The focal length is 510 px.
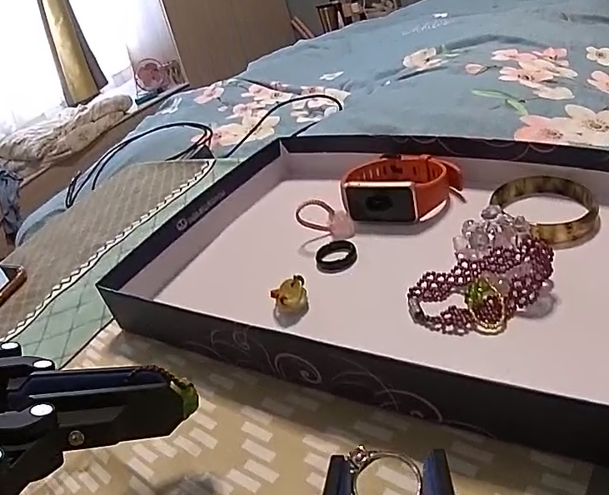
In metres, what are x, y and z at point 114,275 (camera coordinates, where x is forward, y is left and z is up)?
(0.285, 0.111, -0.013)

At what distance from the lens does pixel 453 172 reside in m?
0.30

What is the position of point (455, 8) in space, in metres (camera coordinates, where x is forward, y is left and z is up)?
(1.451, -0.437, 0.776)

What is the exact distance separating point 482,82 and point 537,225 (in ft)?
1.42

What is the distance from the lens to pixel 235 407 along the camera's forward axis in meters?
0.21

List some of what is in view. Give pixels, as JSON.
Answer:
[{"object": "thin ring", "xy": [385, 486]}]

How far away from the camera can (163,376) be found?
17.6cm

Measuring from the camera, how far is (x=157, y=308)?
0.24 metres

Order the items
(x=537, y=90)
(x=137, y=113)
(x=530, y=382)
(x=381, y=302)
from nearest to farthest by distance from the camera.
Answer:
(x=530, y=382), (x=381, y=302), (x=537, y=90), (x=137, y=113)

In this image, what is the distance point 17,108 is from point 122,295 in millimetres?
2525

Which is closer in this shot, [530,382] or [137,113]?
[530,382]

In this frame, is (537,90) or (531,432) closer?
(531,432)

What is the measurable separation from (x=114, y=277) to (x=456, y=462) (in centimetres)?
21.5

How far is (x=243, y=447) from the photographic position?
19.1cm

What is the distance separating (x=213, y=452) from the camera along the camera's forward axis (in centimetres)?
19.3

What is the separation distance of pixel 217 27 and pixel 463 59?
2159mm

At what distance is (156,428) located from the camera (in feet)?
0.53

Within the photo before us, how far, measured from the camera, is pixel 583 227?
238 millimetres
